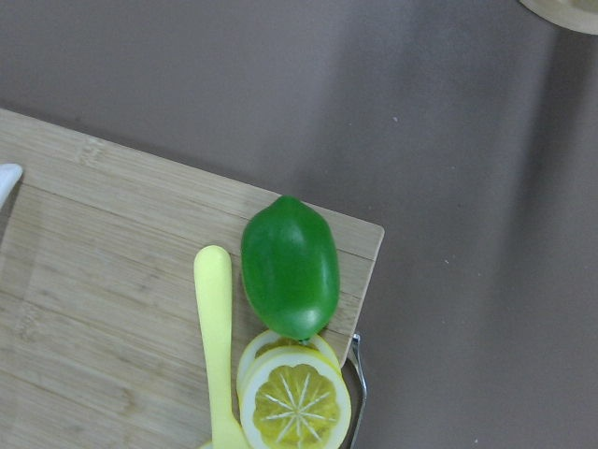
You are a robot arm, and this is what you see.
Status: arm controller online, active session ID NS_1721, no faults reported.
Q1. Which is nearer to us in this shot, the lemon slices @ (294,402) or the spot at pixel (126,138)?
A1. The lemon slices @ (294,402).

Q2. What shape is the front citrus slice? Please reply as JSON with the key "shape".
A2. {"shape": "round"}

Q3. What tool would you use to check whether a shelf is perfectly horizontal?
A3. A spirit level

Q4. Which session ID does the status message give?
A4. NS_1721

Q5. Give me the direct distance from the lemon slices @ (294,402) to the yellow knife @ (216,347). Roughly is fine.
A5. 5cm.

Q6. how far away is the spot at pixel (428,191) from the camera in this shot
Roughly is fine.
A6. 26cm.

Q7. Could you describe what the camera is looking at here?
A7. A light wooden board lies on a plain grey-brown surface, with a green lime-like fruit near its corner. Beside the fruit are yellow citrus slices and a pale yellow utensil handle. Parts of other pale objects show at the left edge and the top right corner.

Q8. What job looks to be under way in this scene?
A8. It looks like fruit is being set out or prepared on a board, though no action is plainly visible.

